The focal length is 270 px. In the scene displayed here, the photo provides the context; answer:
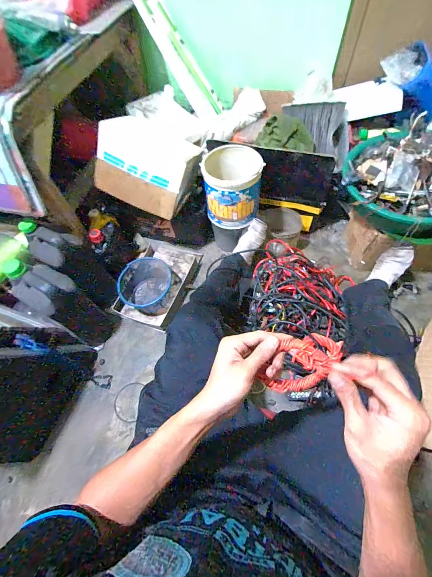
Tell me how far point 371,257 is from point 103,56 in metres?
1.069

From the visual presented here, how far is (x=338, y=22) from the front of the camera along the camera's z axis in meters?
0.856

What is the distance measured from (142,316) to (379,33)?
119.6 cm

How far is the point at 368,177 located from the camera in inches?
28.98

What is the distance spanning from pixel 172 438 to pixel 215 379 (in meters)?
0.093

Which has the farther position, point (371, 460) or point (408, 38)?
point (408, 38)

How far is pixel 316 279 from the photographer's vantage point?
917 mm

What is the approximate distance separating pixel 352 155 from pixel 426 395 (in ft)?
2.312

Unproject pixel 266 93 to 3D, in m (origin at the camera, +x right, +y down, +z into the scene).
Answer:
(0.189, -0.725, 1.017)

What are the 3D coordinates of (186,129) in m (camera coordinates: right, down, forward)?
(-0.104, -0.556, 0.955)

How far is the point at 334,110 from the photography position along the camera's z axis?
87.1 cm

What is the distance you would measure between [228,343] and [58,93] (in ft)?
2.574

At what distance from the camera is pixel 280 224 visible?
1.059 meters

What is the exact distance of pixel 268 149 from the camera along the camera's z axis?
0.938m

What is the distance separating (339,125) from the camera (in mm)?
905

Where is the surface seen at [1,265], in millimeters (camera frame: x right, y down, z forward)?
(-647, -70, 826)

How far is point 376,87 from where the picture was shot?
89.4cm

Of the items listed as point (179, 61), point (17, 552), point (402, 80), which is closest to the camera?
point (17, 552)

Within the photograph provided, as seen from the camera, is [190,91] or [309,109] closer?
[309,109]

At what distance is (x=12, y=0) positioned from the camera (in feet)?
1.982

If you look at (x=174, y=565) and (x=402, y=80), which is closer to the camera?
(x=174, y=565)

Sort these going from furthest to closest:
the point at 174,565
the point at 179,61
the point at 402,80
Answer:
the point at 179,61, the point at 402,80, the point at 174,565

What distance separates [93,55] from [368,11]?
2.743 feet
